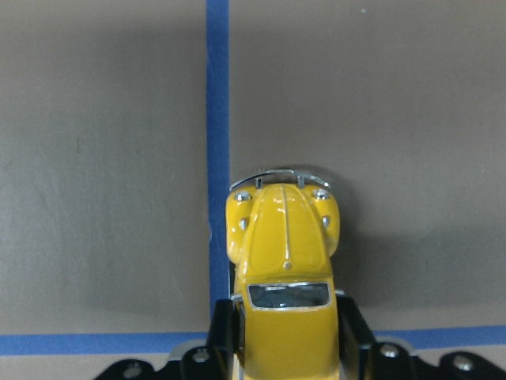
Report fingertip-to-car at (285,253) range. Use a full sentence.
The distance separating the car at (285,253) from the fingertips is 39 millimetres.

